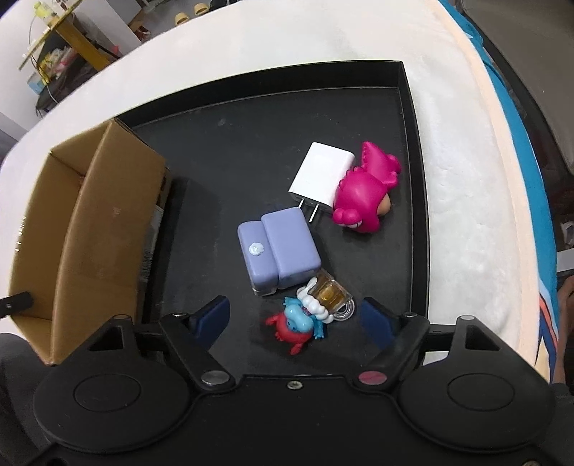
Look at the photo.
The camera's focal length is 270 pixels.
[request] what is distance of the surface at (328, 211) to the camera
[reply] 206 mm.
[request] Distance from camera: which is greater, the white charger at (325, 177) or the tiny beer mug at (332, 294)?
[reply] The white charger.
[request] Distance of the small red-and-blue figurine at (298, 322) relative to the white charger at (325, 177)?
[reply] 109 mm.
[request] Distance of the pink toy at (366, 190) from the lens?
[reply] 172 mm.
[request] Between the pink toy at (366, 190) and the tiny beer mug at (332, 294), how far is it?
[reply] 73 mm.
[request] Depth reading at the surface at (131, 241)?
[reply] 194 mm.
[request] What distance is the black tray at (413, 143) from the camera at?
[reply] 192 mm.
